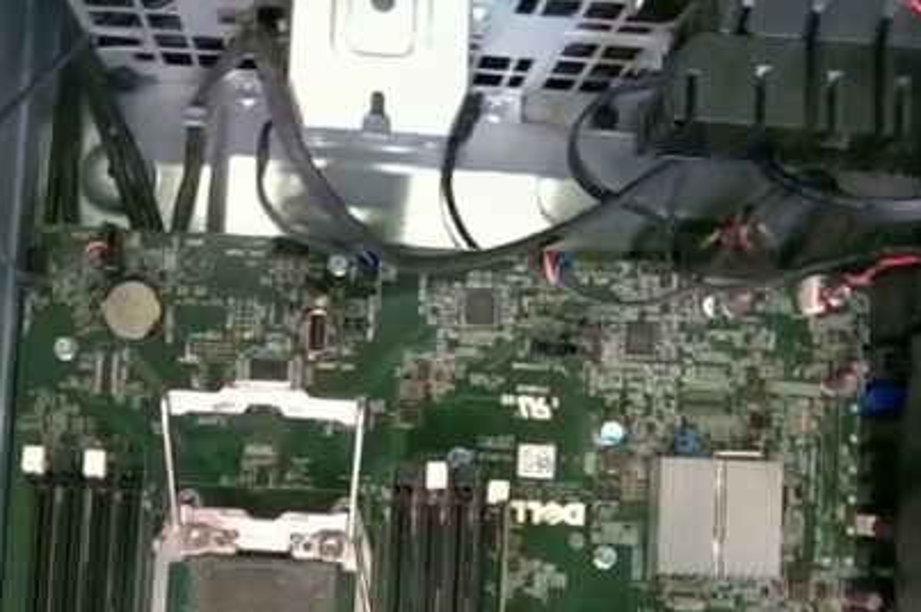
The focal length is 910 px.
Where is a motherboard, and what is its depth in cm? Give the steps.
Location: (295, 457)
Edges: (5, 549), (859, 591)
Size in the image = sqrt((859 - 5)^2 + (591 - 549)^2) = 855 px
Actual size ≈ 30.2 cm
Distance from the camera = focal length * actual size / size in the image = 910 * 30.2 / 855 = 32.1 cm
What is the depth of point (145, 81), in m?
0.341
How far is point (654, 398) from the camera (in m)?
0.324
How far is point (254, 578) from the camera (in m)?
0.315
